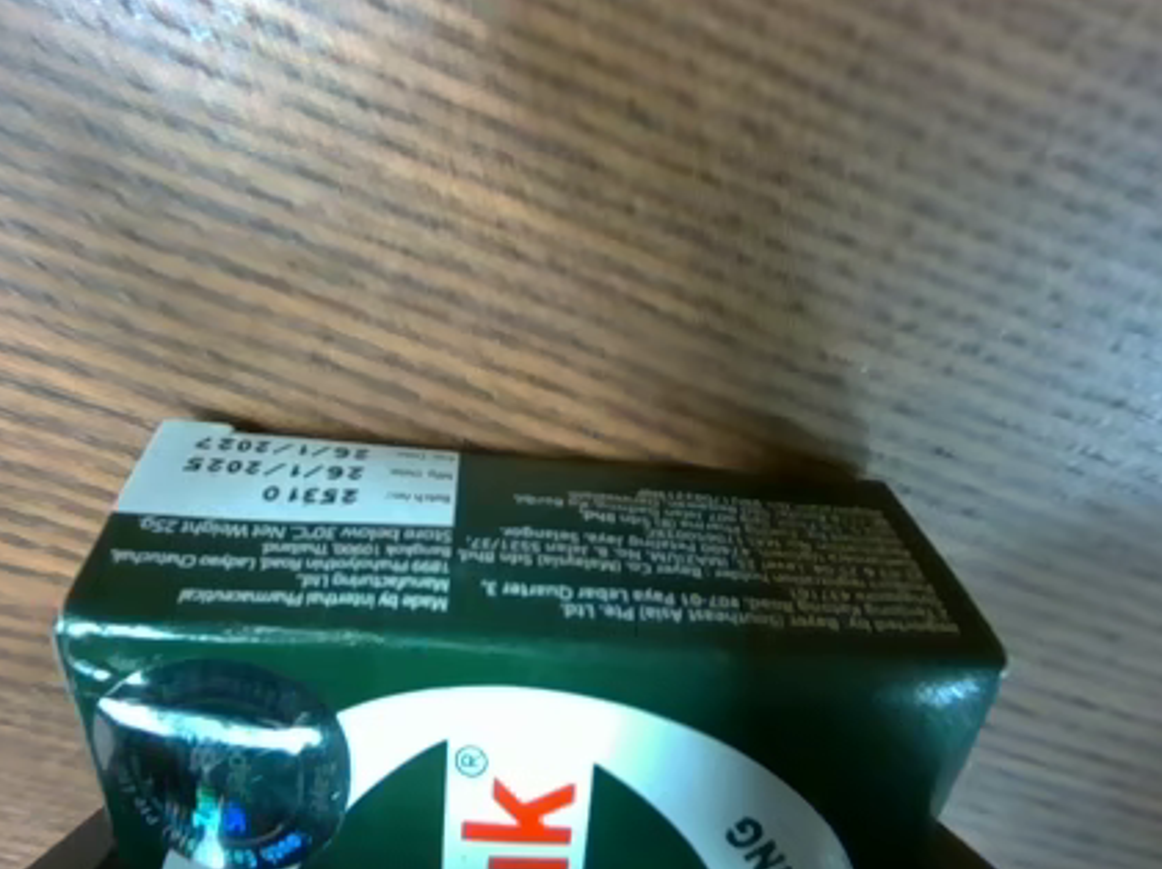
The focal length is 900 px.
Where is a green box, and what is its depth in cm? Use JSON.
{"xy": [531, 710], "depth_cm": 5.9}
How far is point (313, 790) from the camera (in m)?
0.06
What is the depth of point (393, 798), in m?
0.06
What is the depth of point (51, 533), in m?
0.09
